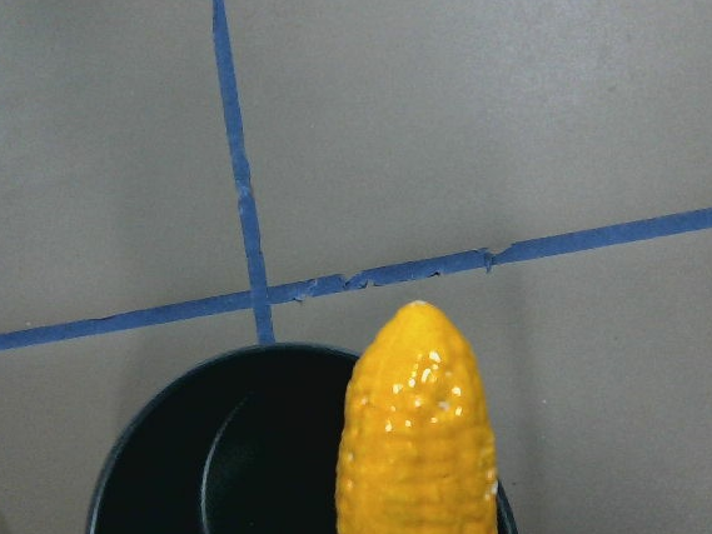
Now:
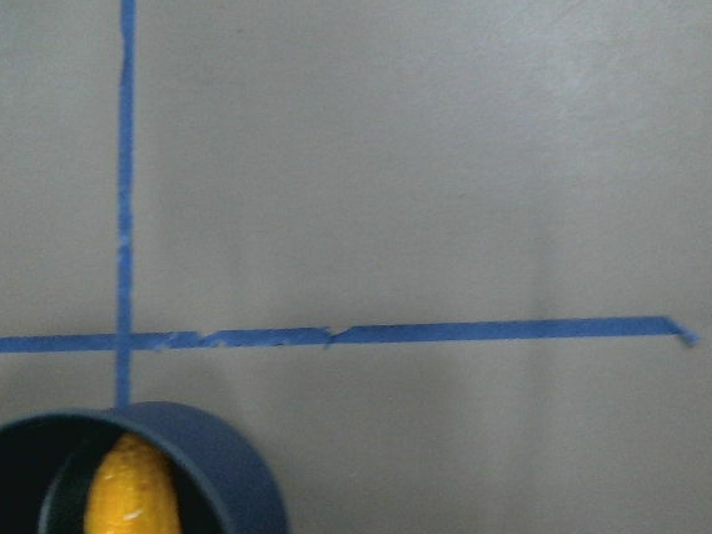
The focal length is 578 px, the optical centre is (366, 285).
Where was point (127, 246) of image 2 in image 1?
[247, 197]
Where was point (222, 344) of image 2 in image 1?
[370, 284]
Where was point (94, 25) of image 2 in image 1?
out of view
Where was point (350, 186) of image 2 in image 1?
[488, 95]
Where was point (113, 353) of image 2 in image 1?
[251, 311]
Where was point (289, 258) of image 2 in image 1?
[431, 181]
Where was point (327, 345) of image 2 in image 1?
[489, 267]
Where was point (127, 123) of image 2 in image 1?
[230, 67]
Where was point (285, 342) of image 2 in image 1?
[441, 271]
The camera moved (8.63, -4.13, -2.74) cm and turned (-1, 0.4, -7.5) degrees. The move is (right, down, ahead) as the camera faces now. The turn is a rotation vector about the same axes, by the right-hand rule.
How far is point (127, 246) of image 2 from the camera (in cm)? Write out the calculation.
Match in image 1: (247, 197)
Lens distortion: small
Corrected for the turn = (247, 197) rotated by (1, -0.4, 7.5) degrees = (256, 171)
Shift in x = 256 - 127 = 129 px
Pixels from centre = 256 - 366 = -110 px
Depth = (focal length * move right - pixels from centre * move ahead) / shift = (578 * 8.63 - (-110) * (-2.74)) / 129 = (4988.14 - 301.4) / 129 = 4686.74 / 129 = 36.3 cm
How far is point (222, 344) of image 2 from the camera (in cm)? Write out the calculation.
Match in image 1: (370, 284)
Lens distortion: small
Corrected for the turn = (370, 284) rotated by (1, -0.4, 7.5) degrees = (367, 274)
Shift in x = 367 - 222 = 145 px
Pixels from centre = 367 - 366 = 1 px
Depth = (focal length * move right - pixels from centre * move ahead) / shift = (578 * 8.63 - 1 * (-2.74)) / 145 = (4988.14 - (-2.74)) / 145 = 4990.88 / 145 = 34.4 cm
